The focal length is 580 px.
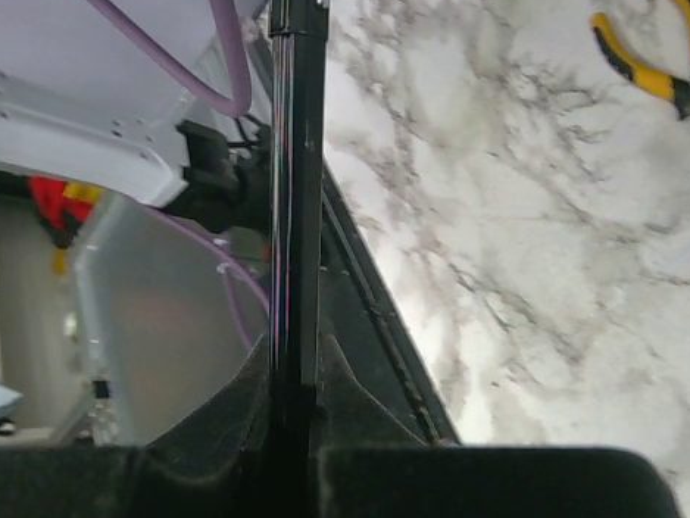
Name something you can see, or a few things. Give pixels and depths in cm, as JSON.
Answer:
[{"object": "thin shaft", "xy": [299, 131], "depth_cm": 8.7}]

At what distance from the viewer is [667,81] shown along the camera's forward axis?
0.363 metres

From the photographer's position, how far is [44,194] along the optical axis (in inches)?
88.18

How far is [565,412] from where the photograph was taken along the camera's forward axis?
15.58 inches

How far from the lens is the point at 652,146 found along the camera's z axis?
37.7 centimetres

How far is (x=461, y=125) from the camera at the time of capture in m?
0.483

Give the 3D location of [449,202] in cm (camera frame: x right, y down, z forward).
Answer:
(8.6, -4.7, 48.3)

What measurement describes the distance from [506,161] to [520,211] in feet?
0.138

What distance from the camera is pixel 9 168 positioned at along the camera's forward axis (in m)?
0.420

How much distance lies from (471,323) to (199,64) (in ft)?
1.828

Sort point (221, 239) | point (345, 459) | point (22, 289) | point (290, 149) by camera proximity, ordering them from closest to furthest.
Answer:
point (345, 459) < point (290, 149) < point (221, 239) < point (22, 289)

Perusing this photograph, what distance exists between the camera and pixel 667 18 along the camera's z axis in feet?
1.241

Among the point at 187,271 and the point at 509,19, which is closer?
the point at 509,19

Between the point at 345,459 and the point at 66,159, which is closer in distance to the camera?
the point at 345,459

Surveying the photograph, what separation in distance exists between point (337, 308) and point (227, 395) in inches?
18.23

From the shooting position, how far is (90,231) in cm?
100.7

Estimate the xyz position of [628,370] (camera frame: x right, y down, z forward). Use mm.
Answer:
(181, 71, 371)

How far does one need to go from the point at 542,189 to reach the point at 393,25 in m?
0.231
